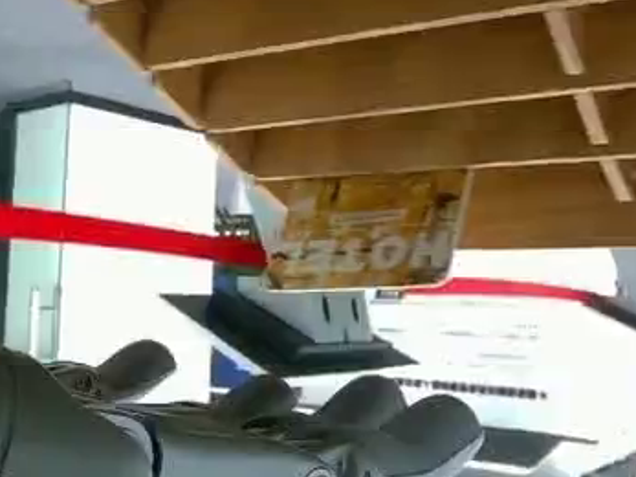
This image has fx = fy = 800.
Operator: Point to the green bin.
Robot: green bin not visible
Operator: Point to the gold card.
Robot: (367, 230)
